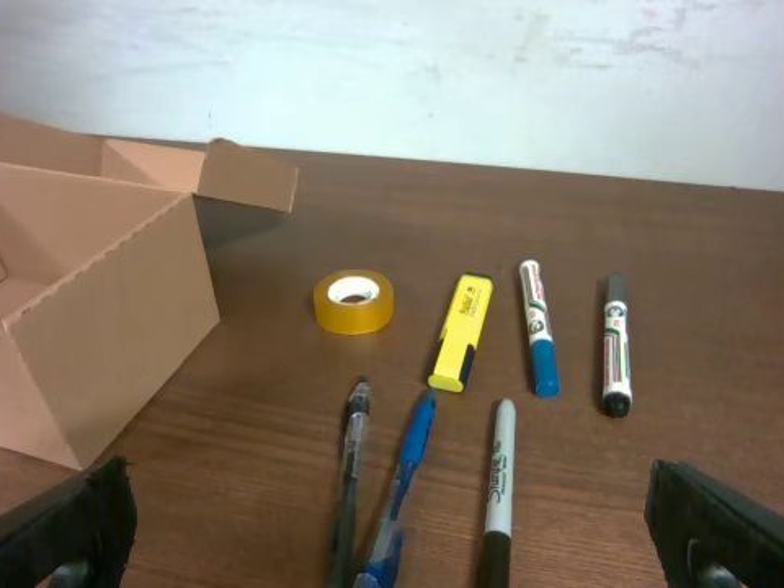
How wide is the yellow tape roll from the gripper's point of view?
about 5.5 cm

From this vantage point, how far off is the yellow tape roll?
about 38.4 cm

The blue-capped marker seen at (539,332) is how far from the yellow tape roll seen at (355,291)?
about 13.2 cm

